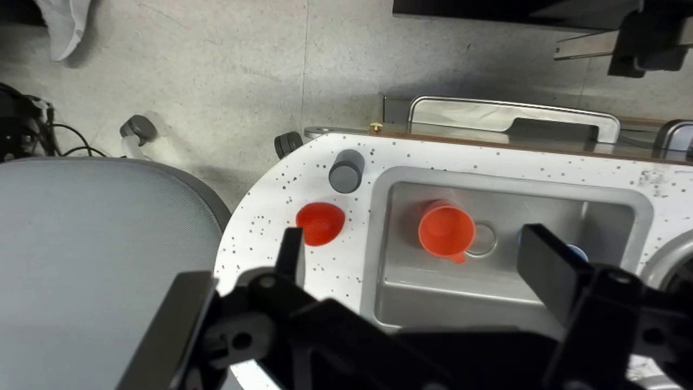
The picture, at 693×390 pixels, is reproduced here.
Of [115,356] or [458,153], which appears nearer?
[458,153]

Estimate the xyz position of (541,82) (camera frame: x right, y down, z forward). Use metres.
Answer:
(0.418, -0.243, 0.849)

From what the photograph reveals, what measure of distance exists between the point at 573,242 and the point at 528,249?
321 mm

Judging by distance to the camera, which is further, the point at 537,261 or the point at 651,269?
the point at 651,269

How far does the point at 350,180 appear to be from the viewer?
0.324m

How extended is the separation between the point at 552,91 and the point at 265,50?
634 mm

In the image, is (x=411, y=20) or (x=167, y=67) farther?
(x=167, y=67)

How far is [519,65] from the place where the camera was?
2.772ft

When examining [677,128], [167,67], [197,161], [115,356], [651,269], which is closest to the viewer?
[651,269]

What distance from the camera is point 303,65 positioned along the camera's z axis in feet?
2.924

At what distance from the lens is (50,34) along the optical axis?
86.4 cm

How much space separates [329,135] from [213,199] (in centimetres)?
23.5

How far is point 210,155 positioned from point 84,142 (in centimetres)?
32.8

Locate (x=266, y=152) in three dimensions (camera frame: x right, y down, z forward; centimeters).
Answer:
(-19.4, -10.5, 96.5)

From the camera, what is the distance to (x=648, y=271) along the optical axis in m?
0.353

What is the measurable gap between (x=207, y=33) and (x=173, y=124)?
0.232 meters

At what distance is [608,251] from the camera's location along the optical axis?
0.375 meters

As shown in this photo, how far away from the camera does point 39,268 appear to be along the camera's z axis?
554 mm

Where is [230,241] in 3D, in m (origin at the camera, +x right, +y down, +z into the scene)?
(-0.120, 0.048, 0.414)

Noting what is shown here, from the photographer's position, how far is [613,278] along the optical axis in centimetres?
11.4

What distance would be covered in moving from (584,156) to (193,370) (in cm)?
36.4

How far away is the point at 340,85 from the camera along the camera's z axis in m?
0.895

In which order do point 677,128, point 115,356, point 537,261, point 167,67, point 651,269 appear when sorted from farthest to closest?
1. point 167,67
2. point 115,356
3. point 677,128
4. point 651,269
5. point 537,261
